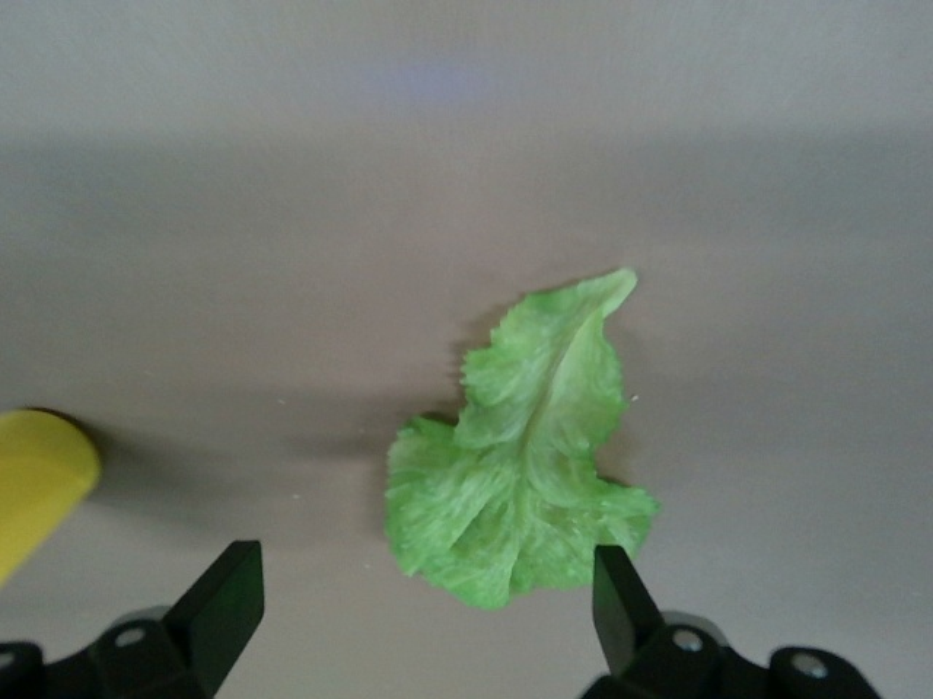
Operator: If the green lettuce leaf and the yellow squeeze bottle near <50, 462> traded places, would the yellow squeeze bottle near <50, 462> end up to the left or right of the green lettuce leaf?
Robot: right
Operator: If the robot grabbed the green lettuce leaf when it meant to grab the yellow squeeze bottle near <50, 462>, did it err to the left or right?
Robot: right
